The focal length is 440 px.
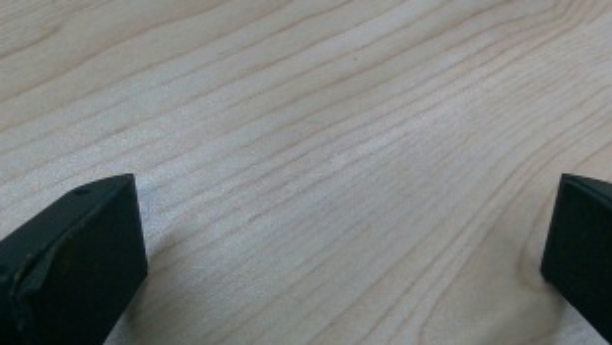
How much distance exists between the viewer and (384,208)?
85 mm

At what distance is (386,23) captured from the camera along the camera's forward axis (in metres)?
0.108

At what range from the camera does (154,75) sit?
0.101 metres

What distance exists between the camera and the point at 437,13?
4.33 inches

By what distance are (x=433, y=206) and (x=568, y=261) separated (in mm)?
25

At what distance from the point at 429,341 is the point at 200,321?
39mm

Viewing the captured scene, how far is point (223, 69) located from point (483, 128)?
0.194 feet

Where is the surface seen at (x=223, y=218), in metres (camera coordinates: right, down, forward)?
(-0.016, 0.009, 0.084)

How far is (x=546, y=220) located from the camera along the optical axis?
0.275ft

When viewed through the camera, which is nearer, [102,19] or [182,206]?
[182,206]

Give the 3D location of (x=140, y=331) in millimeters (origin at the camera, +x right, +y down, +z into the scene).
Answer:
(-28, 27, 74)

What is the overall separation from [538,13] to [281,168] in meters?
0.077

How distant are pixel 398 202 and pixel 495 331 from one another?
29 mm

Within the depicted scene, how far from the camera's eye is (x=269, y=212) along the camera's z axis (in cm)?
8.5

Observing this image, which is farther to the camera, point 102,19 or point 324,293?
point 102,19

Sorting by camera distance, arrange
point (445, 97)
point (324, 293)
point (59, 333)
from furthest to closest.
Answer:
1. point (445, 97)
2. point (324, 293)
3. point (59, 333)

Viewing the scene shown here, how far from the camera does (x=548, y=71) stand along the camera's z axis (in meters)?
0.101

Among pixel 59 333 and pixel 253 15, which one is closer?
pixel 59 333

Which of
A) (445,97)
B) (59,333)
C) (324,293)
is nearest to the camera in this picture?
(59,333)

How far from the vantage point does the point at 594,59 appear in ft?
0.338

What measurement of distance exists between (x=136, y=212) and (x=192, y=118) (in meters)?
0.031

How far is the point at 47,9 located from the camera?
0.363 ft

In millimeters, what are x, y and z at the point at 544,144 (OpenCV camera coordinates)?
(50, -6, 92)
